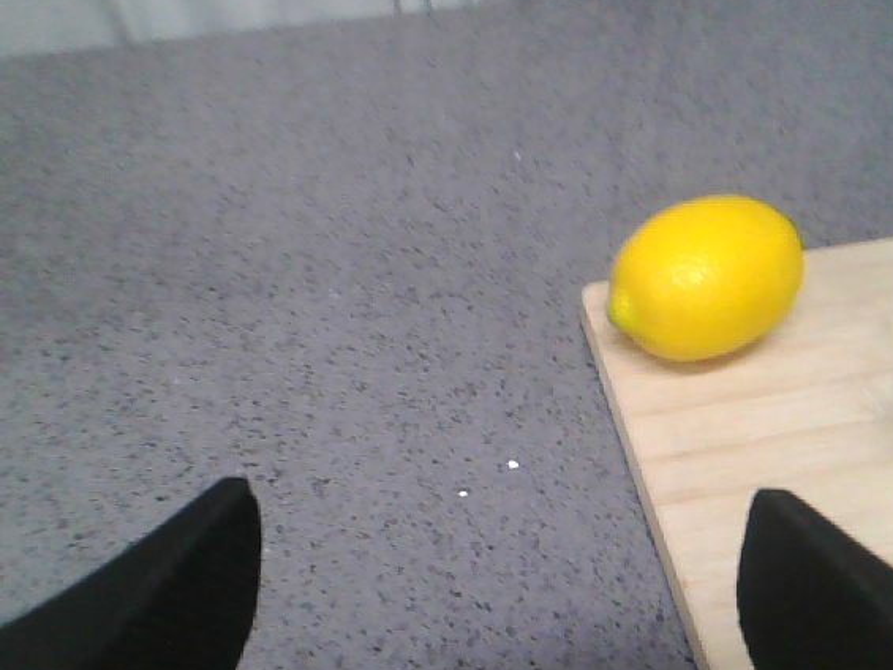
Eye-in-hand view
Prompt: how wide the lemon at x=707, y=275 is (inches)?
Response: Roughly 3.0in.

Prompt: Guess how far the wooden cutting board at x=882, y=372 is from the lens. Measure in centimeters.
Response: 33.4cm, roughly.

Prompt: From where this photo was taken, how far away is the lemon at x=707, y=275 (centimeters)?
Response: It's 29.7cm away.

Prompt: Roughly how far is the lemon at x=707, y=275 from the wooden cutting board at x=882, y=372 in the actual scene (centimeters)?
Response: Looks like 10.0cm.

